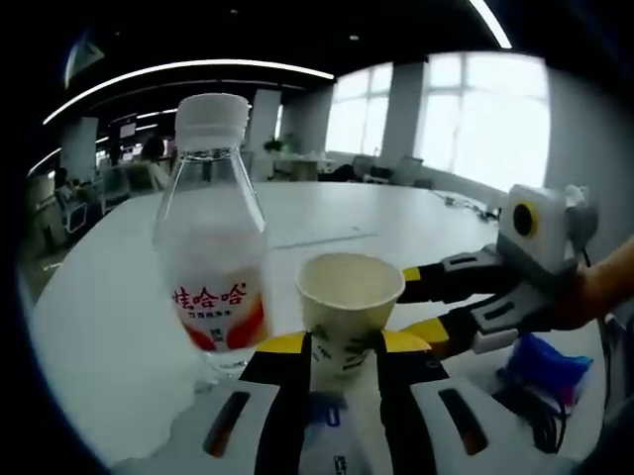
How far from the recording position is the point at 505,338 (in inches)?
3.53

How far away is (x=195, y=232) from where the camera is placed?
0.205ft

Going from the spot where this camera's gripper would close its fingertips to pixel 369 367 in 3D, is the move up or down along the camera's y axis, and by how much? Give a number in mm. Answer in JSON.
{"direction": "down", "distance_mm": 53}

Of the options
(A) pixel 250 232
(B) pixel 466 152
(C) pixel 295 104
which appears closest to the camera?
(A) pixel 250 232

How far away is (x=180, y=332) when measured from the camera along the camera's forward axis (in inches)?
5.72

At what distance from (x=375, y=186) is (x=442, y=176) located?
67.17 inches

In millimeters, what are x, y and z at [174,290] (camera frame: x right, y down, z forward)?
(-66, 19, 65)

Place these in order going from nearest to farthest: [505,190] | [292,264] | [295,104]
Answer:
[292,264], [505,190], [295,104]

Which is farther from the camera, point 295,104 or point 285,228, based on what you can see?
point 295,104

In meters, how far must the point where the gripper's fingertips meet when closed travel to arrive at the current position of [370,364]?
0.068

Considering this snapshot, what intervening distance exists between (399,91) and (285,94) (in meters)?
3.723

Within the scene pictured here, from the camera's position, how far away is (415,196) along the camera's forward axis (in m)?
0.985

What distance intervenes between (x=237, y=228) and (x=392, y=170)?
7.864 feet

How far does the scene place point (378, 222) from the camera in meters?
0.512

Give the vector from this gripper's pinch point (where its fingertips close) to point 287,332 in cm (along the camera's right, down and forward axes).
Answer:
(-4.4, 3.1, 5.6)

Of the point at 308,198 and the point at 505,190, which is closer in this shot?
the point at 308,198

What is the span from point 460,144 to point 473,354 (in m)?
2.561

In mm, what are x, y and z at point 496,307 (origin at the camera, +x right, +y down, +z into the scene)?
(105, 42, 105)

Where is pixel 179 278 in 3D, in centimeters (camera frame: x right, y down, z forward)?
(-6.1, 1.3, 6.3)

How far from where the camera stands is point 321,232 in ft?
1.343

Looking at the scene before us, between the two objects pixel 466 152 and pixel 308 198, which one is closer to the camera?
pixel 308 198

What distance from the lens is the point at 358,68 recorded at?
2.999 metres

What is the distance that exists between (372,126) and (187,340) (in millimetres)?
3645

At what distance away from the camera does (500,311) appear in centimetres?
10.3

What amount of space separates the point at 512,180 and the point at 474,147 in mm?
585

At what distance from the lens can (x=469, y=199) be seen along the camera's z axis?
4.686 feet

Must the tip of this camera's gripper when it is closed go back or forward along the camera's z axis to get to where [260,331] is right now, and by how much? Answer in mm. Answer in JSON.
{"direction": "back", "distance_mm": 34}
